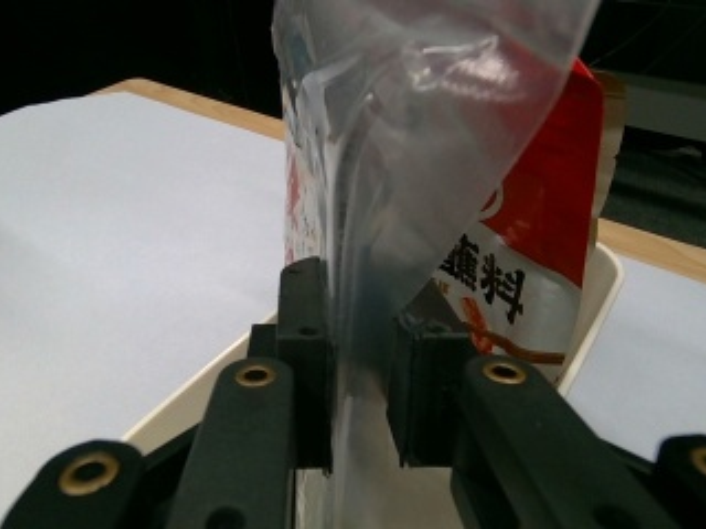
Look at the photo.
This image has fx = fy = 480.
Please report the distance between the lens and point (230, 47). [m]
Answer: 1.517
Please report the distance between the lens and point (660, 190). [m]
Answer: 1.724
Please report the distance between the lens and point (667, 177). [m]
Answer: 1.792
